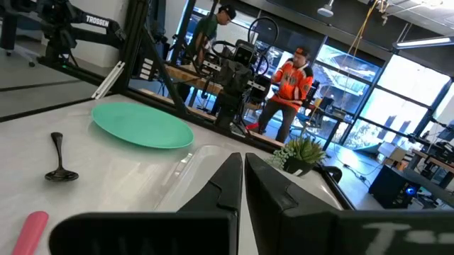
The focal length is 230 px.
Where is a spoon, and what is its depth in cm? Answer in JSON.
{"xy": [59, 176], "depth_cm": 31.7}
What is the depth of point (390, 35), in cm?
421.9
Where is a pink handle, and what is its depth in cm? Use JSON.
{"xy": [35, 222], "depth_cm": 24.1}
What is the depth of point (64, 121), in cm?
47.0
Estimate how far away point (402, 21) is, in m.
4.14
